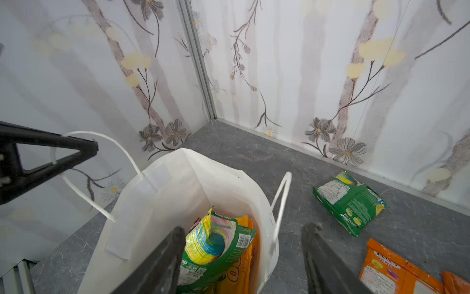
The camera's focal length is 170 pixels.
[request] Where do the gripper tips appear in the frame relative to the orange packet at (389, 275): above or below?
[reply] Above.
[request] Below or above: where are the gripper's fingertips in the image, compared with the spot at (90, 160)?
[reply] Below.
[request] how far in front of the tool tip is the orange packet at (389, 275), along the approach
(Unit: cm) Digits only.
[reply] 11.1
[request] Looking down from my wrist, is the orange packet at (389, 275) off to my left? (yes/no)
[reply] No.
